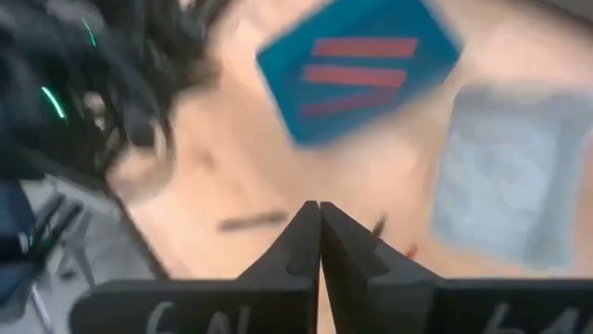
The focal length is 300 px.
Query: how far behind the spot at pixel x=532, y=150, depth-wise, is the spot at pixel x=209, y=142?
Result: 0.208 m.
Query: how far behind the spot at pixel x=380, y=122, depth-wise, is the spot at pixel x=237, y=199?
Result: 0.084 m.
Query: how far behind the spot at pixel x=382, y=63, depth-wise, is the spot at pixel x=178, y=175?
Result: 0.137 m.
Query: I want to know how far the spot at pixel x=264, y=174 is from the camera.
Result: 0.539 m.
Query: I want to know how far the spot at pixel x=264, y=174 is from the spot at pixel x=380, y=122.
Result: 0.216 m.
